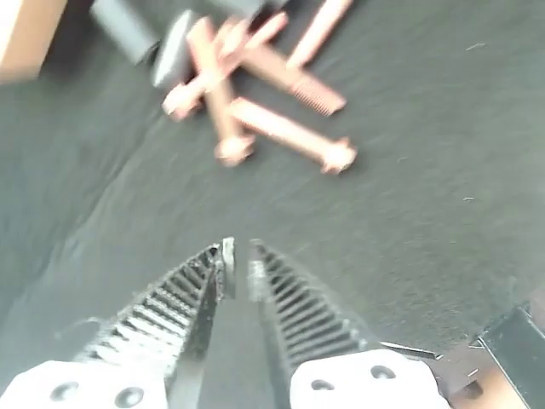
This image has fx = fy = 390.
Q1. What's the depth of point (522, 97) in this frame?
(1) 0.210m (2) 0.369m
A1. (1) 0.210m

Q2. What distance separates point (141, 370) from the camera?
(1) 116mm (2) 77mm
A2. (2) 77mm

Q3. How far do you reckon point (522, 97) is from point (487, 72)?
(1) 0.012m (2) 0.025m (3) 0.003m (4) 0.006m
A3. (2) 0.025m

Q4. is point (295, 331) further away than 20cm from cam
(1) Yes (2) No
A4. (2) No

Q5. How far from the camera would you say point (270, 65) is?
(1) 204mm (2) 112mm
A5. (1) 204mm

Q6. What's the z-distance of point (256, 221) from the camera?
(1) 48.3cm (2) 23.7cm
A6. (2) 23.7cm

